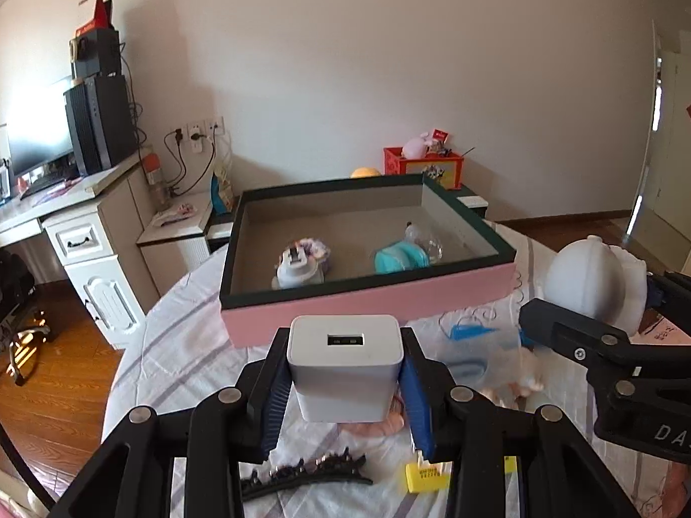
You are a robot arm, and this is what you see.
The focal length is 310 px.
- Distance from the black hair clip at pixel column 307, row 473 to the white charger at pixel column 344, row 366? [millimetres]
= 124
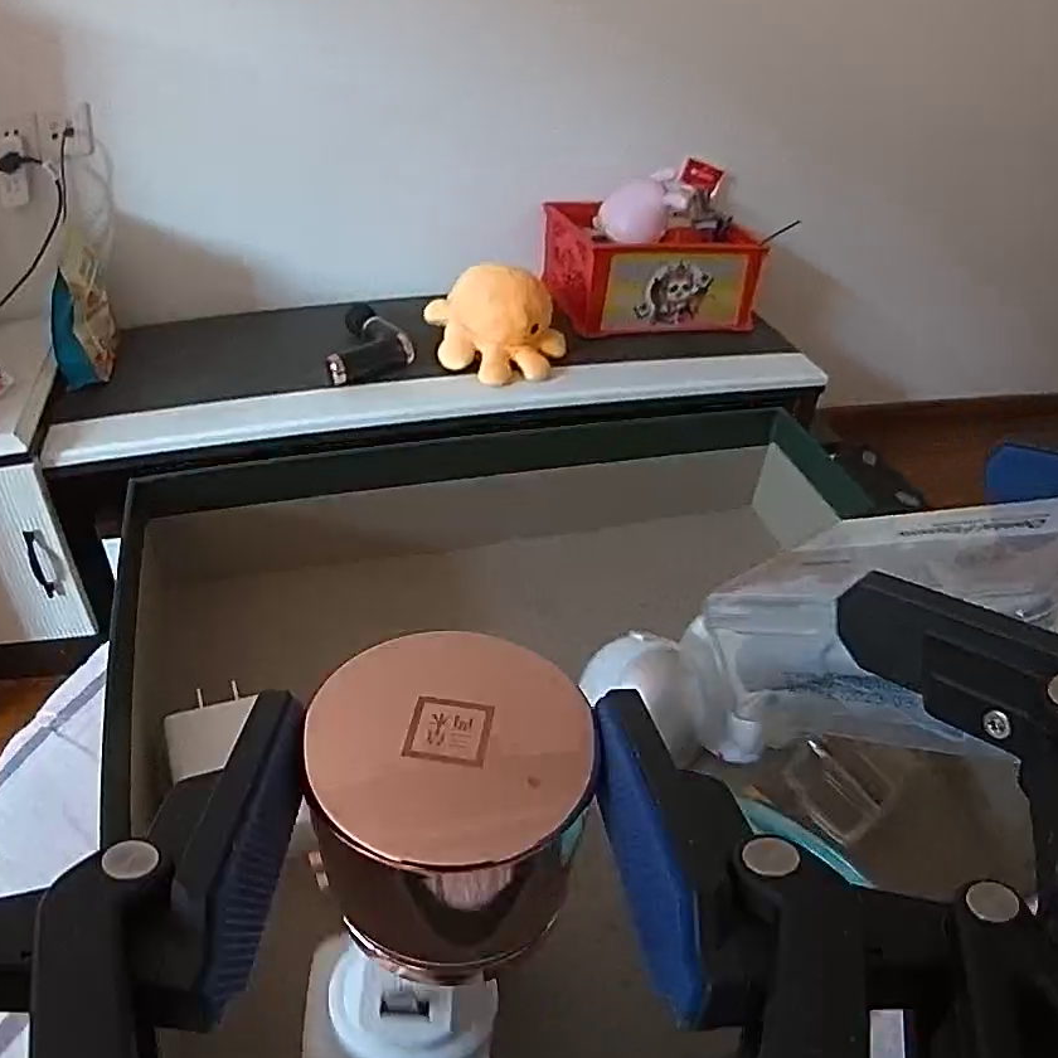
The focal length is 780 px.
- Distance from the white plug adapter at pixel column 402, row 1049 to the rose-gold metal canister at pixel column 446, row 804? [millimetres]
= 93
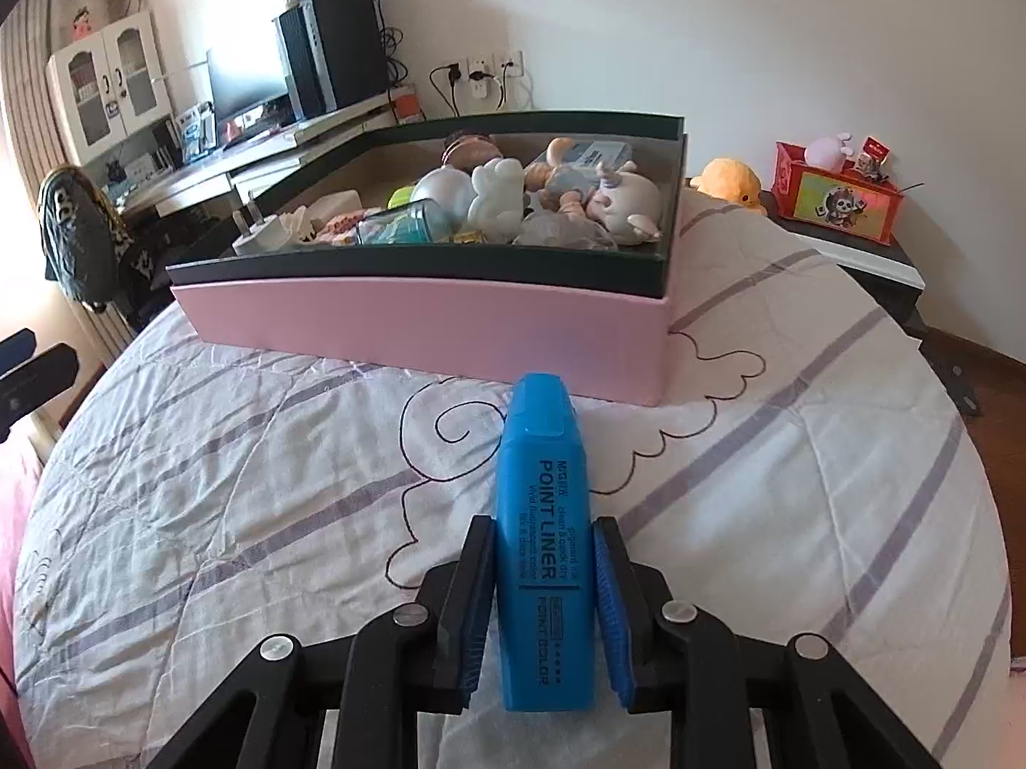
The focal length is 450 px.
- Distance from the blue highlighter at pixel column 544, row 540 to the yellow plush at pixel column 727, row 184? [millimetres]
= 1031
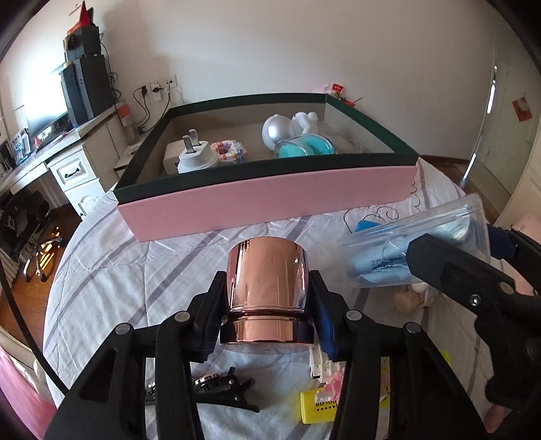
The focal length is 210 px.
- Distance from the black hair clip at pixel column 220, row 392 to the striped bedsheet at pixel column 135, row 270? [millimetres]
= 116
